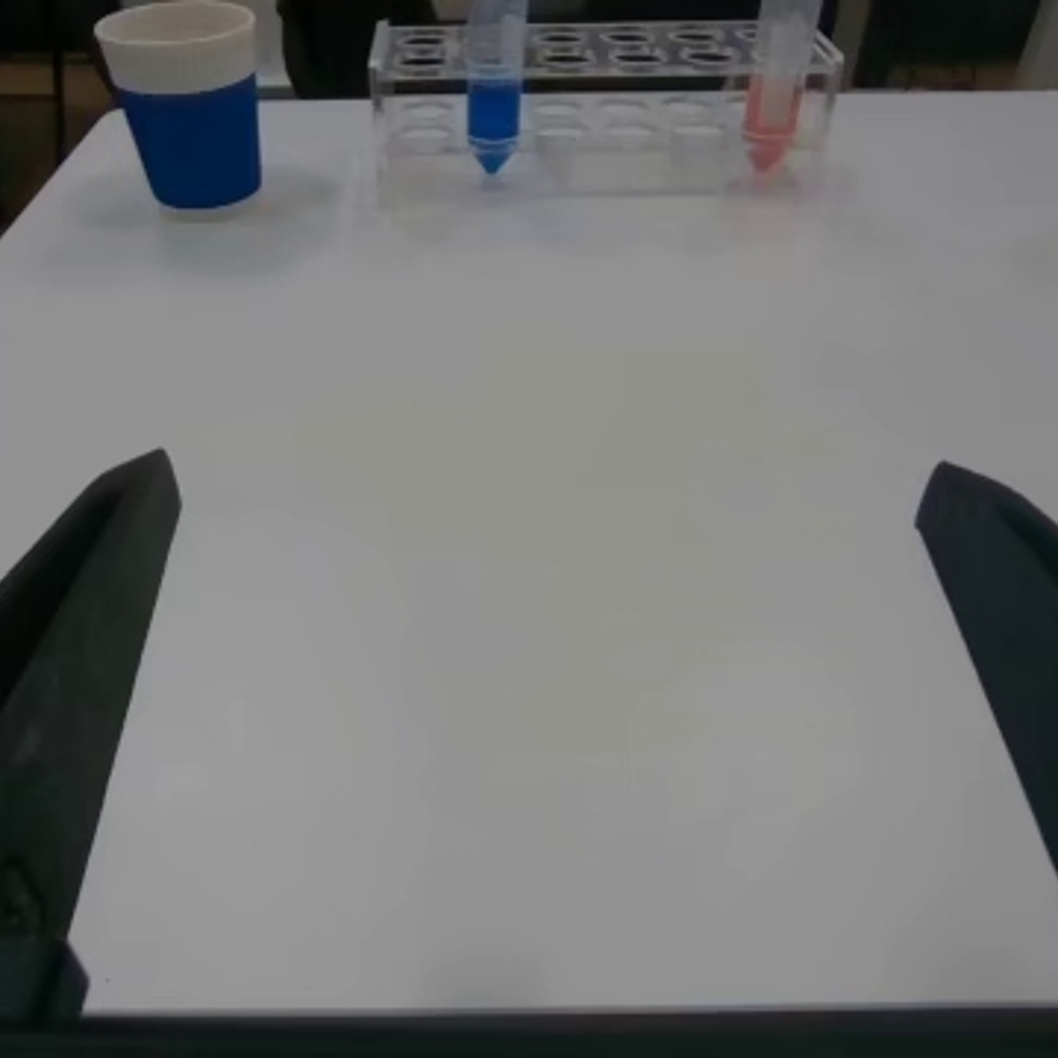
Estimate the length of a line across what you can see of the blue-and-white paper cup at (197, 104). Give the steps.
True span ≈ 6.2 cm
Edges: (124, 107), (254, 102)
Span in pixels = sqrt((254 - 124)^2 + (107 - 102)^2) = 130 px
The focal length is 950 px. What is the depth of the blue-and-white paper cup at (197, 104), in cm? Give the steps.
Depth = focal length * true span / span in pixels = 950 * 6.2 / 130 = 45.3 cm
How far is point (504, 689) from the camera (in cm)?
27.6
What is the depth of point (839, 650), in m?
0.284
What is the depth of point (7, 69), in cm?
295.3
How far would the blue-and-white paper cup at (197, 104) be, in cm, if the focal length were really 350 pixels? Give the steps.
Depth = focal length * true span / span in pixels = 350 * 6.2 / 130 = 16.7 cm
